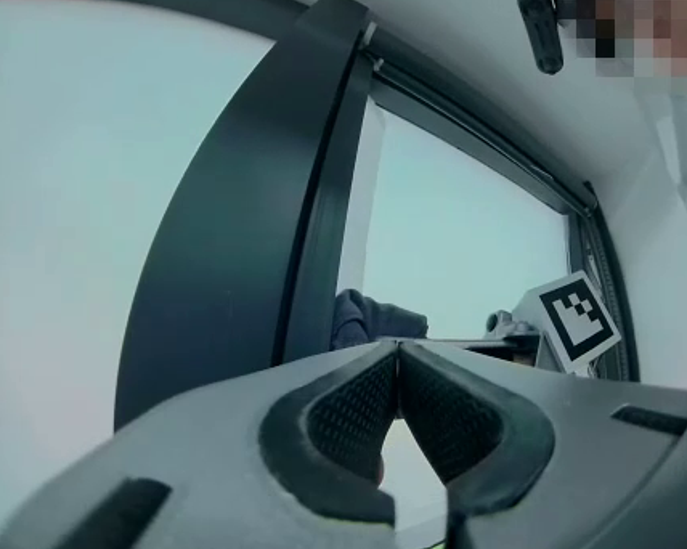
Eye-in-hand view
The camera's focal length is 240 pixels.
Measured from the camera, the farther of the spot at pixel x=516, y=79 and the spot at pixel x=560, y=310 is the spot at pixel x=516, y=79.
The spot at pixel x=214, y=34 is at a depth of 286 mm.
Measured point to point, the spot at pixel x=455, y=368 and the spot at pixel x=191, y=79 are 479 mm apart.
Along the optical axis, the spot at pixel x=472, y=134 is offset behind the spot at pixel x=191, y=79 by 93 mm.
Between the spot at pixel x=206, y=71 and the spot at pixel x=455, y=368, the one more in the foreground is the spot at pixel x=455, y=368.
